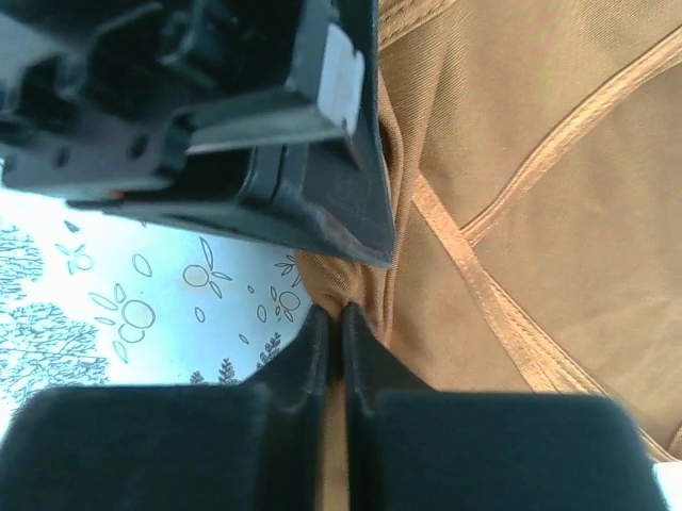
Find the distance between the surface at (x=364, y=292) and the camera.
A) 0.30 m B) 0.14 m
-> B) 0.14 m
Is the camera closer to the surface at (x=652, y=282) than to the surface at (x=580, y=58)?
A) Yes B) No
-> B) No
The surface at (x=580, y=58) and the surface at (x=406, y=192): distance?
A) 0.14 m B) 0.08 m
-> B) 0.08 m
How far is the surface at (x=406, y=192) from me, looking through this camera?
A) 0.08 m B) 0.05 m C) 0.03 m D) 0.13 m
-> D) 0.13 m
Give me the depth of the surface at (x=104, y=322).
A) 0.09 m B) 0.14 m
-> B) 0.14 m
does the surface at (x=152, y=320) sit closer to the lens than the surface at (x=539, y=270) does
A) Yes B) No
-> A) Yes
